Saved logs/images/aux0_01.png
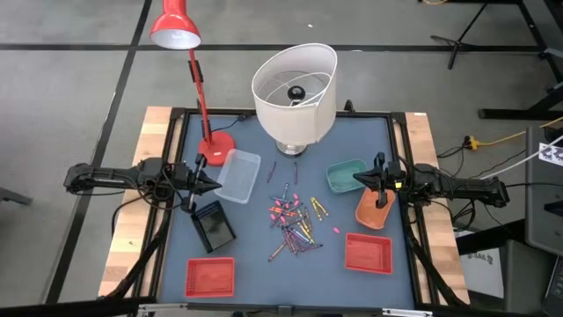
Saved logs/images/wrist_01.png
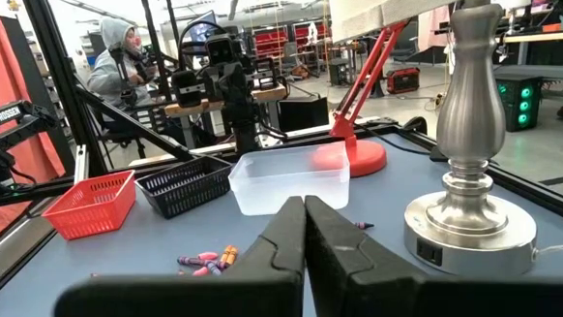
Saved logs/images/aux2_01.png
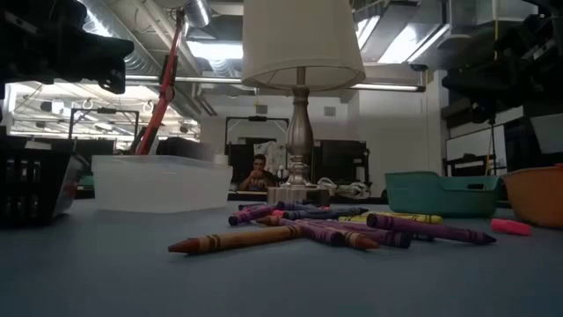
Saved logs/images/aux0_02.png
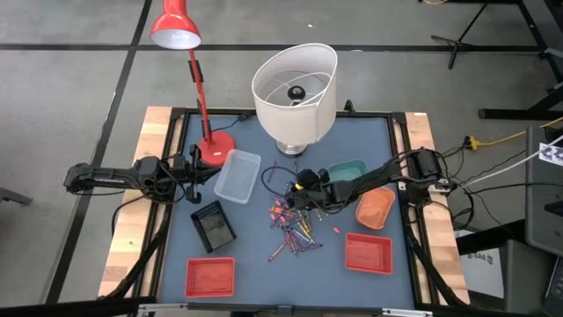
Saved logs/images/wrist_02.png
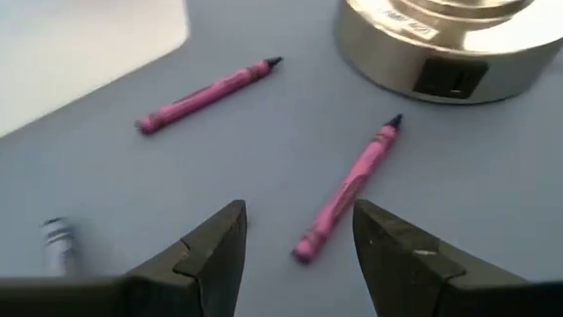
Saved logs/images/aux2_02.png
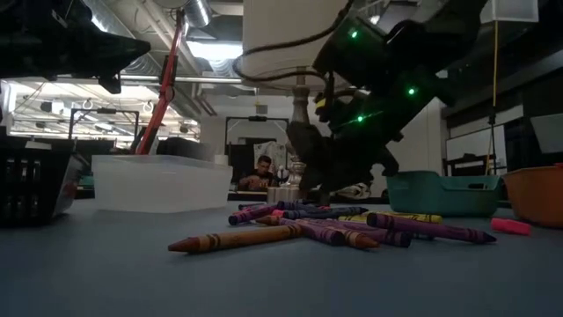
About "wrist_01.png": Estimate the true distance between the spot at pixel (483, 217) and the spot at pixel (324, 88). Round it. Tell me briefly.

Just about 13 ft.

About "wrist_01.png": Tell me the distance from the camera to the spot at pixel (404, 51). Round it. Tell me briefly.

I'd estimate 17 ft.

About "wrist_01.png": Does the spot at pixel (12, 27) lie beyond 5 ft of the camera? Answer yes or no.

Yes

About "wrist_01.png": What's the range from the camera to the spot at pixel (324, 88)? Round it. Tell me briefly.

About 14 ft from the camera.

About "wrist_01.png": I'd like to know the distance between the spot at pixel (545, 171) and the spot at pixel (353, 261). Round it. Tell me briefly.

It comes to 11 ft.

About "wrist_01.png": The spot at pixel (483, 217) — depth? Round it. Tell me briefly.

That's 1 ft.

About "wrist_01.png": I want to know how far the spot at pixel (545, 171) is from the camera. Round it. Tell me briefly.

8 ft.

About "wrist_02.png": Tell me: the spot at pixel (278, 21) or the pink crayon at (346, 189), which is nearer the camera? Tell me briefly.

That's the pink crayon at (346, 189).

